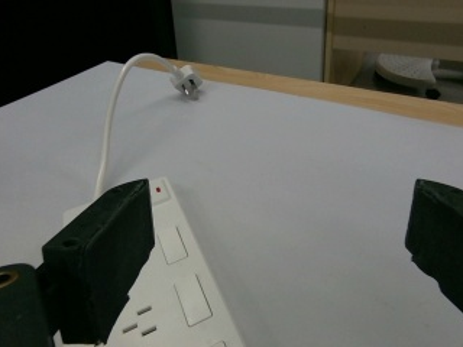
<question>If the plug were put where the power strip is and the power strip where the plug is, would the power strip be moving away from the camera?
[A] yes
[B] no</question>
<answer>[A] yes</answer>
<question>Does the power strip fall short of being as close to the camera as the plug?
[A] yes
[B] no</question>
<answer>[B] no</answer>
